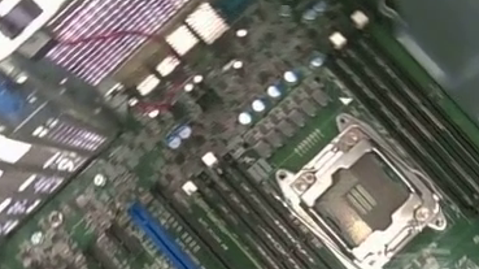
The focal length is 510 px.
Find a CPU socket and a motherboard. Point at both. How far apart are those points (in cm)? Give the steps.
CPU socket: pixel (364, 202), depth ≈ 34.2 cm
Motherboard: pixel (295, 202), depth ≈ 34.2 cm
Difference in the image plane ≈ 4.6 cm
Depth difference = 34.2 - 34.2 = 0.0 cm
Straight-line distance = sqrt(difference in the image plane^2 + depth difference^2) = sqrt(4.6^2 + 0.0^2) = 4.6 cm
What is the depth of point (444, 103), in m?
0.345
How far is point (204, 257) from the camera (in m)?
0.343
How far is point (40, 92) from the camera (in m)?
0.239
